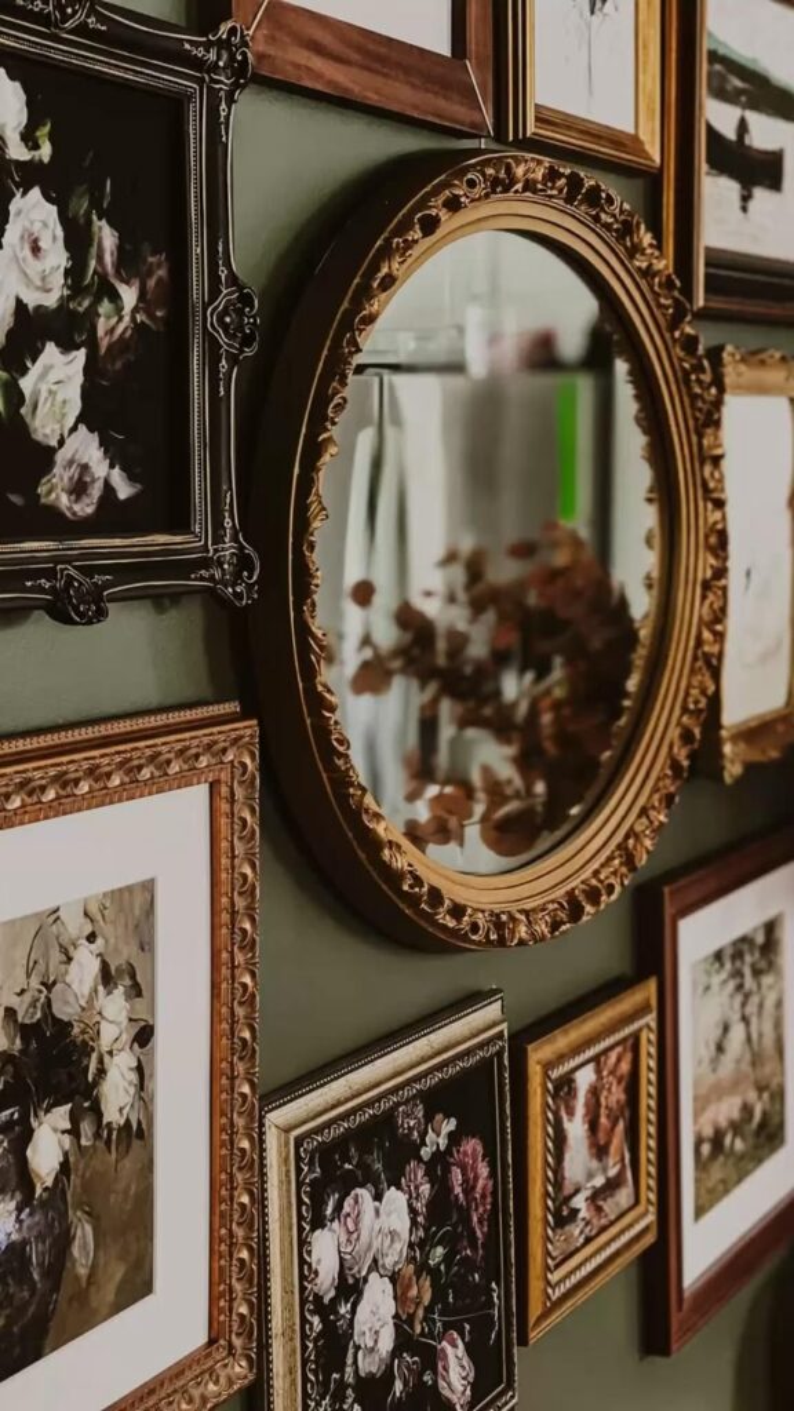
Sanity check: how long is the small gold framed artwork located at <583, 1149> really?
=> 0.9 ft
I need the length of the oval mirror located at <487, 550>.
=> 1.9 ft
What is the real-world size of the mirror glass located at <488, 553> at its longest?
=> 1.6 ft
